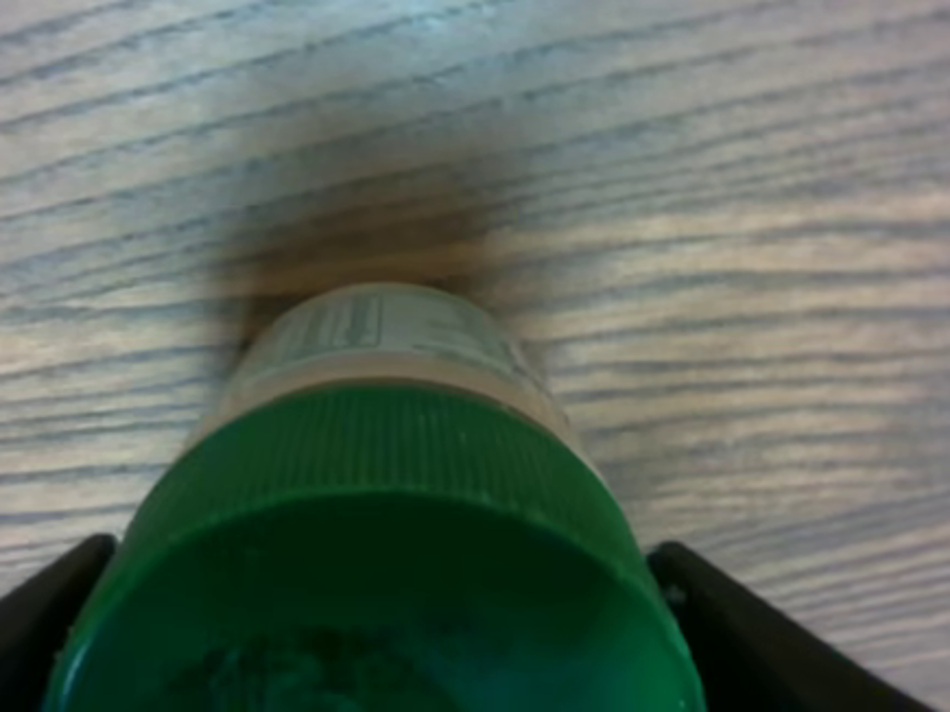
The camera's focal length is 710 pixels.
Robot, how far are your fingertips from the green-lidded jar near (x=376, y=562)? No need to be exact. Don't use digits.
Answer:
Four centimetres
